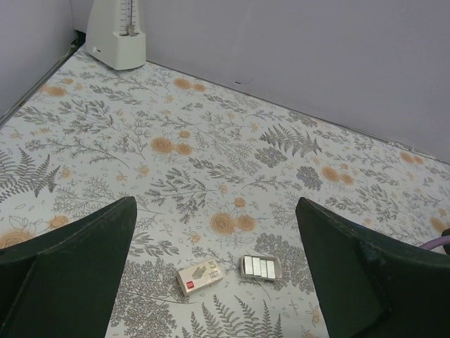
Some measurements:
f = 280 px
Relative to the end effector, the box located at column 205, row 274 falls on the left.
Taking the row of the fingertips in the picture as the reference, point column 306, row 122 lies above it.
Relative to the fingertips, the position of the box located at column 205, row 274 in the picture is lower.
